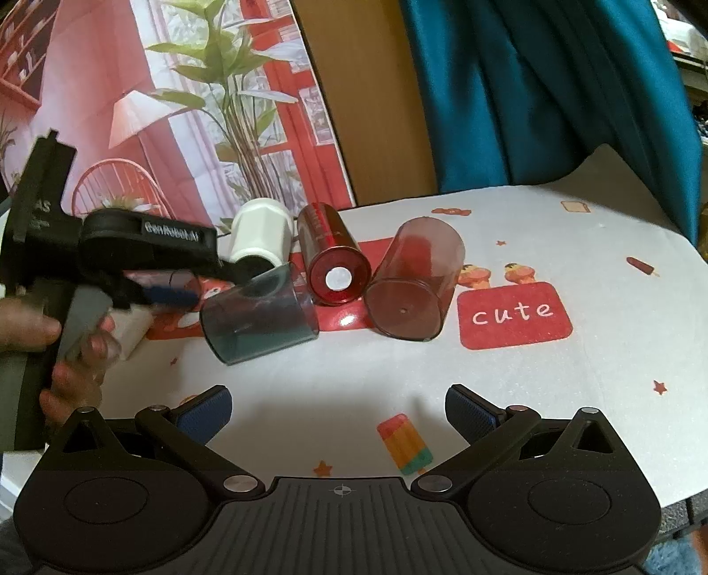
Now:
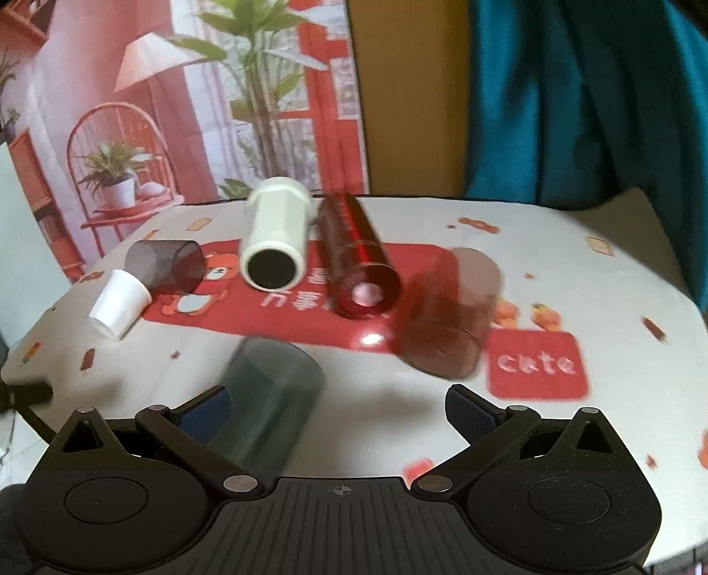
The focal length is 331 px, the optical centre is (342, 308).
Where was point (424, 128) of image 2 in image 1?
[392, 138]
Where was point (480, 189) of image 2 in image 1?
[454, 183]
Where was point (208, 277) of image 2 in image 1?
[205, 297]
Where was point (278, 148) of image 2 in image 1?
[266, 182]
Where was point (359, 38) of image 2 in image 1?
[319, 66]
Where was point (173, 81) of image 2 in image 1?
[161, 132]
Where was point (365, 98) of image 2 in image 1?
[336, 122]
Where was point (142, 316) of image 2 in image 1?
[146, 336]
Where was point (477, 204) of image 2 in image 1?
[450, 195]
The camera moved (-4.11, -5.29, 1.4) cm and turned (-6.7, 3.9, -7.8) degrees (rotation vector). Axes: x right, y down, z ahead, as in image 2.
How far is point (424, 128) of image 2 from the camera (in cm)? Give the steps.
Match in image 1: (392, 138)
Lens distortion: too large to triangulate
Depth ≈ 51.8 cm
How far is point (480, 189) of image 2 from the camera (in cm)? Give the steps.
Match in image 1: (454, 183)
Lens distortion: too large to triangulate
Depth ≈ 48.3 cm
